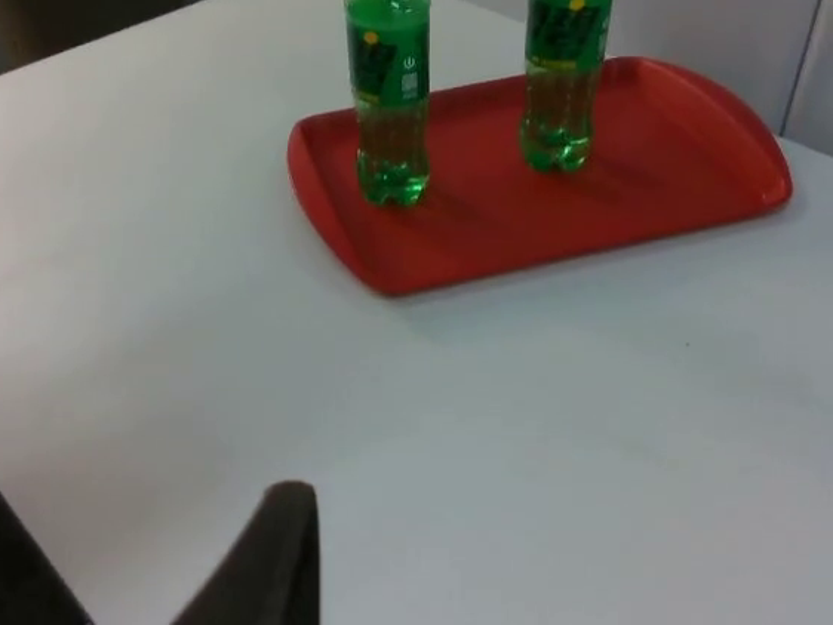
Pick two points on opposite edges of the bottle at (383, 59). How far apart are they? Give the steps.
Actual span ≈ 5.5 cm
Endpoints: (350, 59), (427, 59)
Span in pixels = 427 − 350 = 77 px
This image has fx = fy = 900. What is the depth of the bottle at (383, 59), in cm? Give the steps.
Distance from the camera = focal length × actual span / span in pixels = 900 × 5.5 / 77 = 64.3 cm
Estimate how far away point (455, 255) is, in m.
0.671
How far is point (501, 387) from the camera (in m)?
0.573
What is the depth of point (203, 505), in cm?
51.7
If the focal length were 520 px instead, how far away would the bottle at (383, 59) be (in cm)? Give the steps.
Distance from the camera = focal length × actual span / span in pixels = 520 × 5.5 / 77 = 37.1 cm
